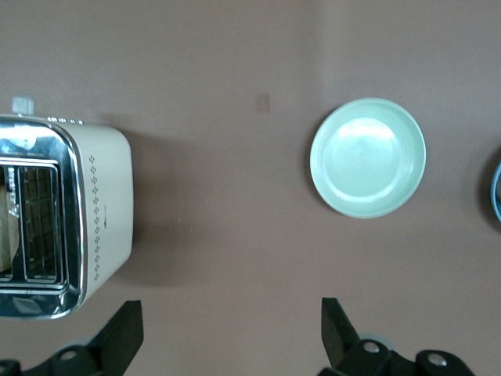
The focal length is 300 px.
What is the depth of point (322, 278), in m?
0.567
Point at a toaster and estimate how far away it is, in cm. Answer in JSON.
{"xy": [66, 193], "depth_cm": 34.8}
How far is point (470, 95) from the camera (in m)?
0.518
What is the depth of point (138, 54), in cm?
49.6
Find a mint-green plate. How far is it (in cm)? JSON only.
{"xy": [368, 157], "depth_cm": 52.7}
